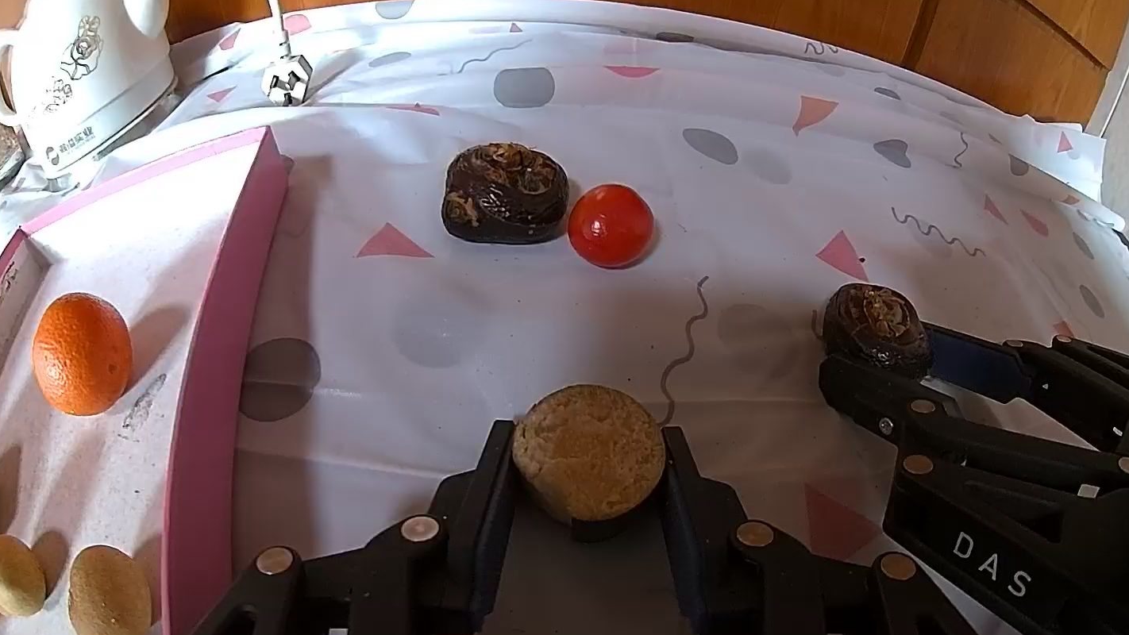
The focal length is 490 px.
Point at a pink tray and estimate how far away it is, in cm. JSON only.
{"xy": [220, 329], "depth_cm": 10.4}
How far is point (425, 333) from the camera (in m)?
0.138
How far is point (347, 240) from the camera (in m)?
0.160
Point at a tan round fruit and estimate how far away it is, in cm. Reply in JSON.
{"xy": [588, 449], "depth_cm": 9.9}
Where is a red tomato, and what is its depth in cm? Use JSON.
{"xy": [610, 225], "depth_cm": 15.7}
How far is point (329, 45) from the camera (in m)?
0.294
